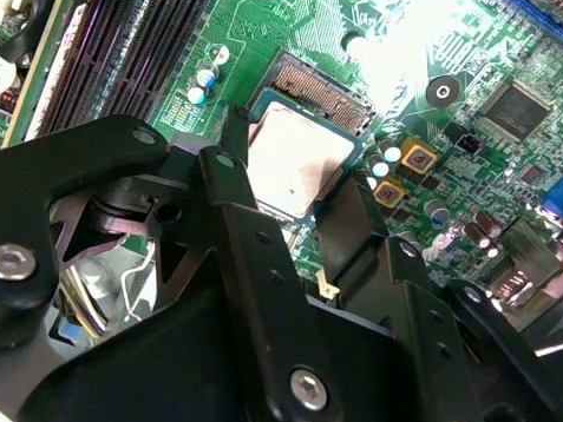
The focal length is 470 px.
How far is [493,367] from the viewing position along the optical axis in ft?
0.36

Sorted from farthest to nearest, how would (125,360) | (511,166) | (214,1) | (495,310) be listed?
(511,166)
(214,1)
(495,310)
(125,360)

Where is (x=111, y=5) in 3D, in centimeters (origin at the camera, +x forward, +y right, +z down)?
(14.4, -5.4, -6.6)

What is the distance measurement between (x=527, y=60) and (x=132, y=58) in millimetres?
137

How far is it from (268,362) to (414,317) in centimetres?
4.1

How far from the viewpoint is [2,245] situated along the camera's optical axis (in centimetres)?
6.4

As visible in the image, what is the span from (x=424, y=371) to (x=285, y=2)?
0.393ft

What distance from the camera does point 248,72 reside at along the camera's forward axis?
0.16 meters

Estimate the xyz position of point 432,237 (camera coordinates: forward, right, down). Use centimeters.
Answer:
(20.7, 6.5, 1.1)

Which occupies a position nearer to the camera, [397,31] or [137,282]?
[397,31]

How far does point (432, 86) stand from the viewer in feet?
0.56

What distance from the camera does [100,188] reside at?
0.09 metres

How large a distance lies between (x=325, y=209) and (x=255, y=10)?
70mm

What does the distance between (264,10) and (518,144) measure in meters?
0.11

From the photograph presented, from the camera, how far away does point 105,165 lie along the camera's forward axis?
0.295 feet

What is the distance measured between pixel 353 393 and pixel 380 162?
11.3cm

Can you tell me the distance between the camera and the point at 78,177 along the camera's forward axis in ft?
0.28

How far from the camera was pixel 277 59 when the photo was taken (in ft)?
0.52

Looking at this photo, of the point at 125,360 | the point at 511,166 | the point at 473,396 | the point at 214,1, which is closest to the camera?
the point at 125,360

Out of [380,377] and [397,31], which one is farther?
[397,31]

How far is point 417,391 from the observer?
0.255 feet

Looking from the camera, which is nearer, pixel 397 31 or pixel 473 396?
pixel 473 396

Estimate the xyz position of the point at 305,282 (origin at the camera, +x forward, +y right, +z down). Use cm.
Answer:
(21.5, 1.0, 3.2)
